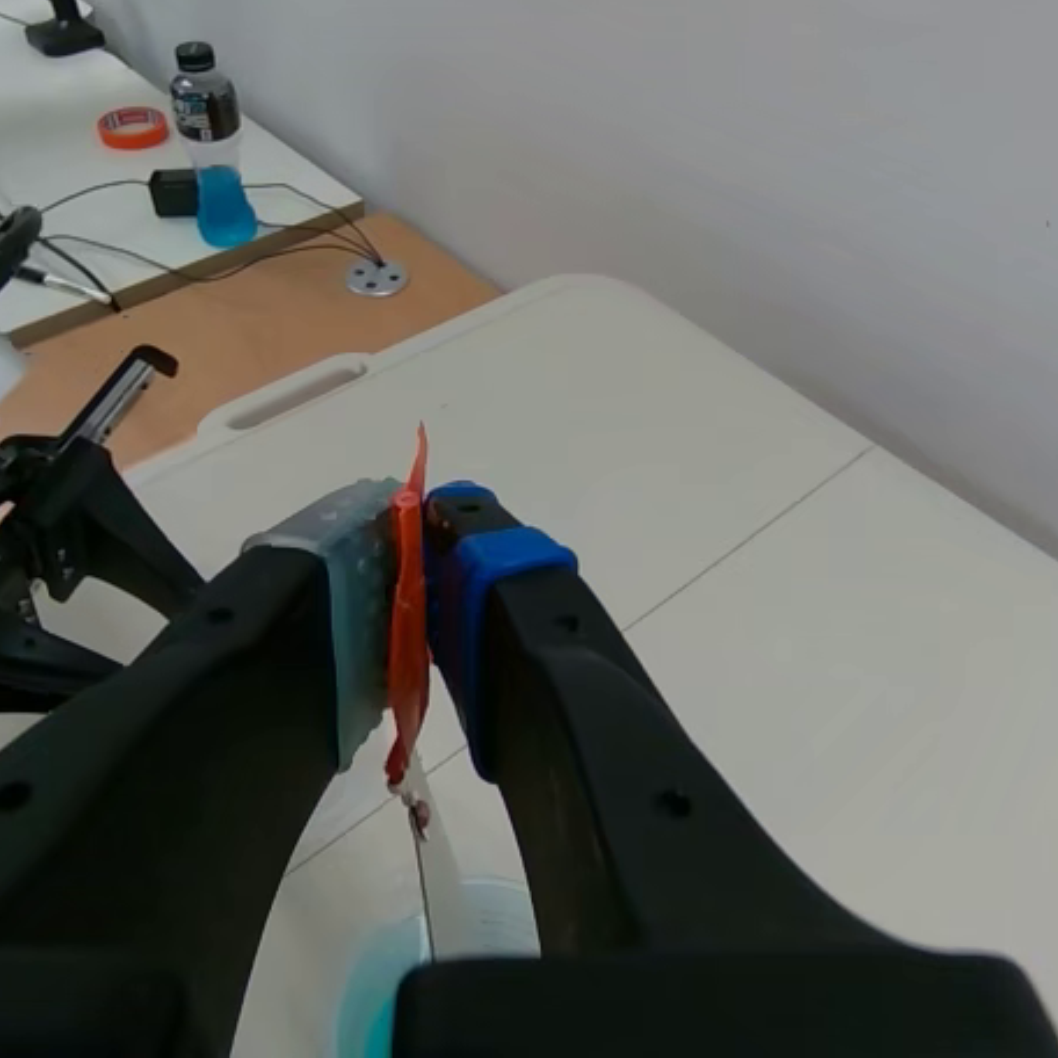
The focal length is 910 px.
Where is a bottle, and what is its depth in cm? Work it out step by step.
Location: (207, 117)
Endpoints: (193, 42), (233, 244)
Apparent size = sqrt((233 - 193)**2 + (244 - 42)**2) = 206 px
True size ~ 22.9 cm
Distance from the camera = focal length * true size / apparent size = 910 * 22.9 / 206 = 101.2 cm
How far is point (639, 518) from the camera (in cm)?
54.4
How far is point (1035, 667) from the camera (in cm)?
48.2
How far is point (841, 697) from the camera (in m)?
0.467
